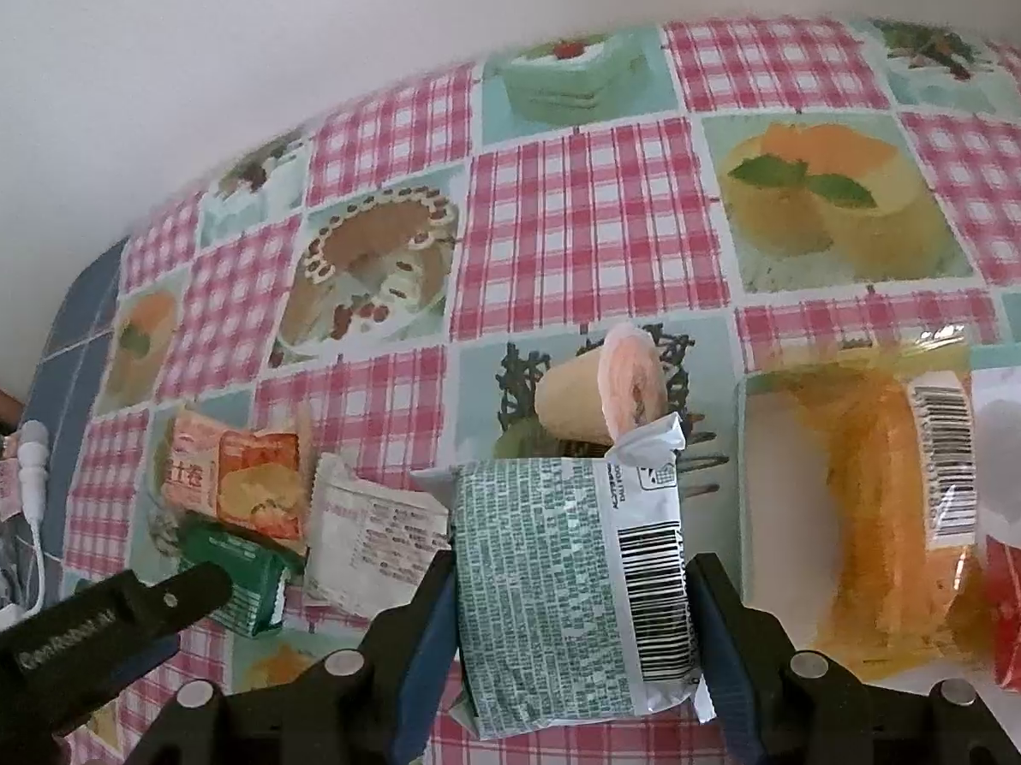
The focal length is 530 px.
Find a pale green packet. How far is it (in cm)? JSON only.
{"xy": [577, 630], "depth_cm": 9.8}
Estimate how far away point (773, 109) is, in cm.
23.2
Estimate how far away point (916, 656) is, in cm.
11.2
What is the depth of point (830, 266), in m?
0.200
